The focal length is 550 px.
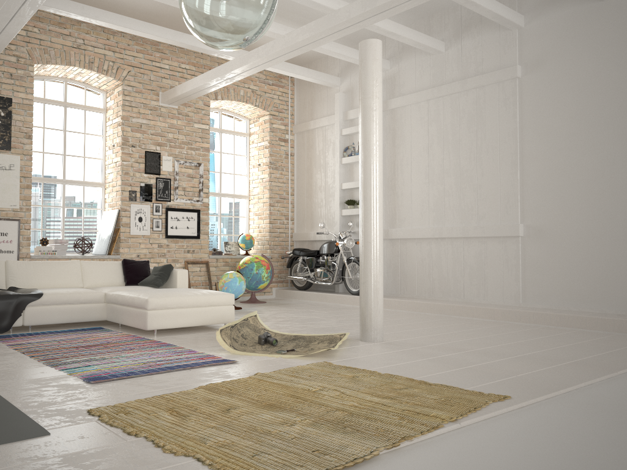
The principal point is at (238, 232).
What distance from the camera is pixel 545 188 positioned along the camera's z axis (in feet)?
24.3

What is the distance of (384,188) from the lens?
31.3 feet

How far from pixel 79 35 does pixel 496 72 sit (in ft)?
20.8

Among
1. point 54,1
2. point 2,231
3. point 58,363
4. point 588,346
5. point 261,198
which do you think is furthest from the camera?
point 261,198

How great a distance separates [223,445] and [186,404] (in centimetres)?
70

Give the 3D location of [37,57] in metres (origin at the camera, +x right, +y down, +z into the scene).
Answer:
(-3.04, -2.64, 8.26)

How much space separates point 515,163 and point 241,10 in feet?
21.2

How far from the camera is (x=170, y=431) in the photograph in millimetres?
2699

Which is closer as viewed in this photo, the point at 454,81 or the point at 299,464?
the point at 299,464

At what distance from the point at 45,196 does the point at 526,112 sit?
7.39m

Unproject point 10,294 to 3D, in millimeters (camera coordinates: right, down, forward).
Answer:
(-2485, 674, 5946)

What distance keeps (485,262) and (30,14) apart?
686 cm

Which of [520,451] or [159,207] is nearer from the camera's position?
[520,451]

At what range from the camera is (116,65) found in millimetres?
9023

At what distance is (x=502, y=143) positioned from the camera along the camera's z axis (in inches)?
310

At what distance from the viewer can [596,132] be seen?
6924mm

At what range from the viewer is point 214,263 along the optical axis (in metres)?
10.1

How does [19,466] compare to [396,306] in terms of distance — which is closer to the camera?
[19,466]

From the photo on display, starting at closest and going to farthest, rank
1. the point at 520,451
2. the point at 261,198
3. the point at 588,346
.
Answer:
the point at 520,451 → the point at 588,346 → the point at 261,198

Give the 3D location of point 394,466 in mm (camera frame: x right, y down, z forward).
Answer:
(671, 1007, 2343)

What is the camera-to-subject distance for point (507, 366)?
4364 mm

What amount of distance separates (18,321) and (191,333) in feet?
6.20

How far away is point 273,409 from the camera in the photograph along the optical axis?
3.10 m
